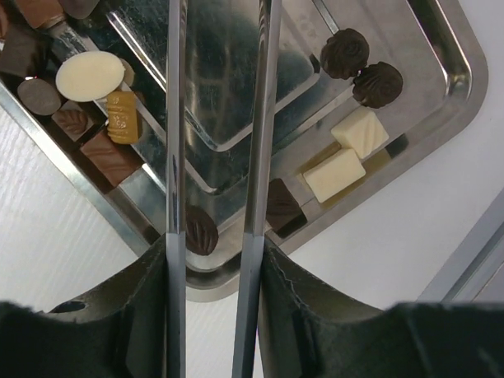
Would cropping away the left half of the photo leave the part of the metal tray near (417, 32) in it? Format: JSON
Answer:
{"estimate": "yes"}
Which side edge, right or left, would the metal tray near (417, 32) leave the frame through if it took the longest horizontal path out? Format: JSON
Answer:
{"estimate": "left"}
